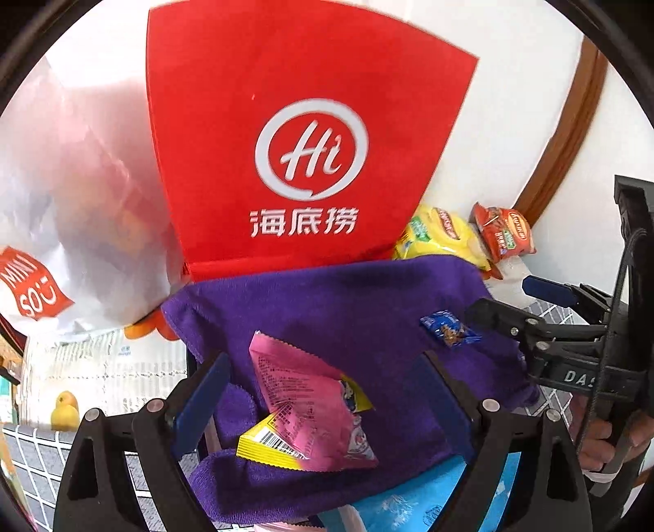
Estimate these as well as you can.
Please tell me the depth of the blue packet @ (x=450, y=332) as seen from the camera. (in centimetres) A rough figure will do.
24 centimeters

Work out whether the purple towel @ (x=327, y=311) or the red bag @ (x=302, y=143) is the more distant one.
The purple towel

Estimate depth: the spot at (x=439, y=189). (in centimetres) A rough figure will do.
37 centimeters

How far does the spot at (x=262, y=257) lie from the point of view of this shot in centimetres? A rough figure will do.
23 centimeters

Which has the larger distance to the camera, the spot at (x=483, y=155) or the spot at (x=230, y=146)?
The spot at (x=483, y=155)

